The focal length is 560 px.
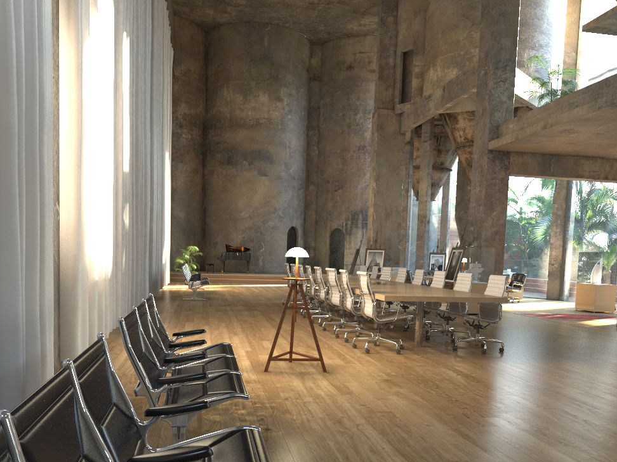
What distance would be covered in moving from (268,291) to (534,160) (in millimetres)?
8850

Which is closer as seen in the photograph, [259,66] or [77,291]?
[77,291]

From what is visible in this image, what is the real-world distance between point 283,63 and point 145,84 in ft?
52.1

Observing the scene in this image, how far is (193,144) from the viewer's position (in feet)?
87.0

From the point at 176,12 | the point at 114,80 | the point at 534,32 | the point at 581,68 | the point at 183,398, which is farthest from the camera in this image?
the point at 581,68

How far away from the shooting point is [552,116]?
11623mm

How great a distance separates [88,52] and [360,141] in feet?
71.9

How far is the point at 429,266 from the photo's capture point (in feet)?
76.7

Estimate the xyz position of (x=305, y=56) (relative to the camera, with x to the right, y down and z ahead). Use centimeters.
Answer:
(-14, -823, 2786)

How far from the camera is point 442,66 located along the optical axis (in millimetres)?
17817

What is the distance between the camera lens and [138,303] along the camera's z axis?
10.1 meters

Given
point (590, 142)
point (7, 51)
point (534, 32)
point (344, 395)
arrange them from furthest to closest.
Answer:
point (534, 32), point (590, 142), point (344, 395), point (7, 51)

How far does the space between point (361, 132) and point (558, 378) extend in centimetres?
2234

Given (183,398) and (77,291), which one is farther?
(77,291)

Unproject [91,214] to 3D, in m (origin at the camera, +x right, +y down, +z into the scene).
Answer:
(-2.34, -0.17, 6.08)

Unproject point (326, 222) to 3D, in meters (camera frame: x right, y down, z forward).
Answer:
(0.89, -0.38, 27.76)

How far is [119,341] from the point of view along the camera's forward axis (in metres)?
7.21

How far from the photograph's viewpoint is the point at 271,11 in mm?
25246

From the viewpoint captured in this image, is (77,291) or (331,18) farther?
(331,18)

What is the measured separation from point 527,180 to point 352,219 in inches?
310

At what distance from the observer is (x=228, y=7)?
25010 millimetres

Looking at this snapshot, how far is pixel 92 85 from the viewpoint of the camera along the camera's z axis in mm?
6170

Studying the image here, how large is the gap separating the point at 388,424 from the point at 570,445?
1.20 metres
